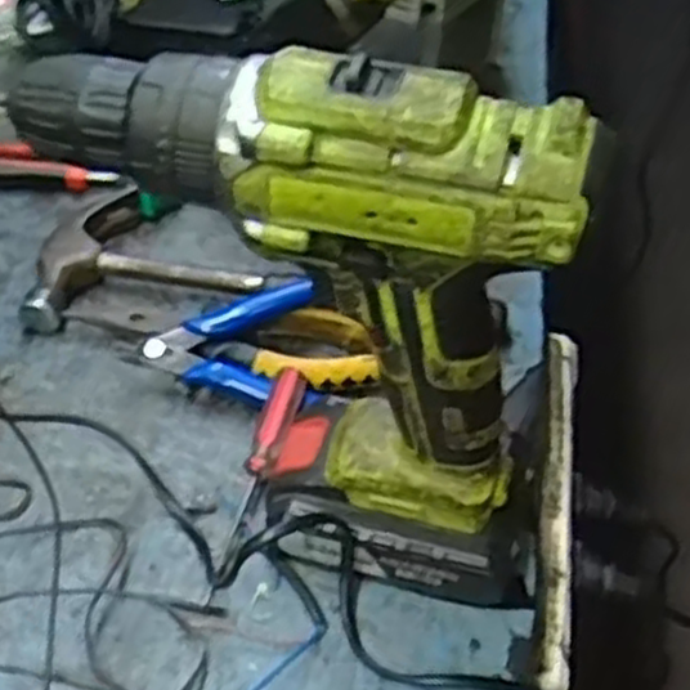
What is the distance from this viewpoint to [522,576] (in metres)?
0.443

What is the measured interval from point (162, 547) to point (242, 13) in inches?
16.92

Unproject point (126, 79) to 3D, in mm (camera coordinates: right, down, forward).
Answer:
(-69, -84, 323)

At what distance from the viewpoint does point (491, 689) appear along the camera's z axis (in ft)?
1.303

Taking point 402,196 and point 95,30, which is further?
point 95,30

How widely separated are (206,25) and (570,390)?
1.235 ft

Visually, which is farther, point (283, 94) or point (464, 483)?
point (464, 483)

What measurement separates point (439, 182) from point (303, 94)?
47mm

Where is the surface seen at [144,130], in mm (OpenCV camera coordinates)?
(-62, -66, 315)

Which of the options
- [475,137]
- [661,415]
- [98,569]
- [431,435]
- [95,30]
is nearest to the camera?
[475,137]

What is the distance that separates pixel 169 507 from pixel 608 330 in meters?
1.286

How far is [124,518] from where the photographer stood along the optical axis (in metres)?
0.450

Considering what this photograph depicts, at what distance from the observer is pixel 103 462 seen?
1.544 feet

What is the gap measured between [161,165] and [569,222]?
12.4 cm

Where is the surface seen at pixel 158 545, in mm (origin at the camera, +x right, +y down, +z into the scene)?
(-82, 88, 443)

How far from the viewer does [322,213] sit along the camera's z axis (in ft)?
1.028

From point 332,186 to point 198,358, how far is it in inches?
8.36

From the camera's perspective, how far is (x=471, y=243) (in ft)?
1.004

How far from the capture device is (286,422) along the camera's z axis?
46.5 cm

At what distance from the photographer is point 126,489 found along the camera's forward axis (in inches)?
18.08

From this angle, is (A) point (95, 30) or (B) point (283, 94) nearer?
(B) point (283, 94)

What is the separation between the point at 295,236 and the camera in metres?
0.323

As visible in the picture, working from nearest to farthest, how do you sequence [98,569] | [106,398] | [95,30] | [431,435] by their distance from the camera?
1. [431,435]
2. [98,569]
3. [106,398]
4. [95,30]
